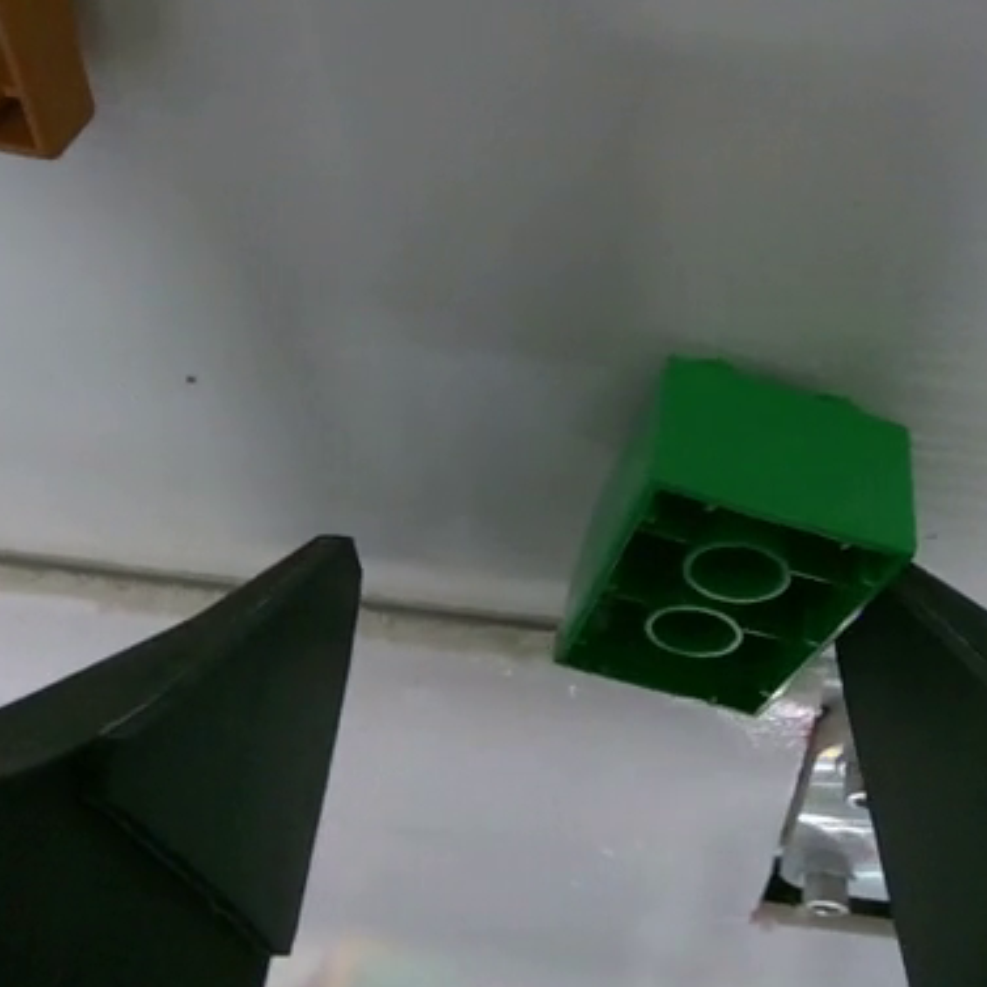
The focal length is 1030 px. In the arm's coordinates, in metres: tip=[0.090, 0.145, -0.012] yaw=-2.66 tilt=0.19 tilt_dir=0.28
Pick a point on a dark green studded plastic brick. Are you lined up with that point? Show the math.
Dark green studded plastic brick: pixel (752, 519)
Spot straight below the gripper: (591, 552)
Error right in the image: about 0.022 m
Error up in the image: about 0.029 m
Image right, in the arm's axes = (cos(yaw), sin(yaw)) = (cos(-2.66), sin(-2.66)) = (-0.886, -0.463)
Image up, in the arm's axes = (-sin(yaw), cos(yaw)) = (0.463, -0.886)
Move = error right * image right + error up * image up = 0.022 * (-0.886, -0.463) + 0.029 * (0.463, -0.886) = (-0.006, -0.036) m
New position = tip + move = (0.090, 0.145) + (-0.006, -0.036) = (0.084, 0.109) m
Distance to move = sqrt((-0.006)^2 + (-0.036)^2) = 0.036 m
Lined up (within 0.02 m)? 0.036 >= 0.02, so no
